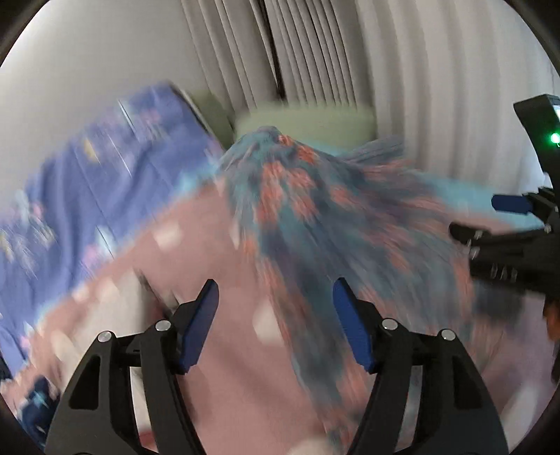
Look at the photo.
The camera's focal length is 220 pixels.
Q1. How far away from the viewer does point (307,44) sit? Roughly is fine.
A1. 53 cm

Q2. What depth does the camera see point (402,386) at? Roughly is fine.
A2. 4 cm

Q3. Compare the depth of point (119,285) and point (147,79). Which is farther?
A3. Point (147,79)

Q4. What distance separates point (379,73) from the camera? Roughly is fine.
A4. 49 cm

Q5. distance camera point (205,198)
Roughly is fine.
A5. 48 cm

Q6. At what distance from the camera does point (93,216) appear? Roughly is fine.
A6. 57 cm

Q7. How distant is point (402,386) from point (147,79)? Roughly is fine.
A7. 125 cm

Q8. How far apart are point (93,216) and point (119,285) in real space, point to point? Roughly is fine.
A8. 43 cm

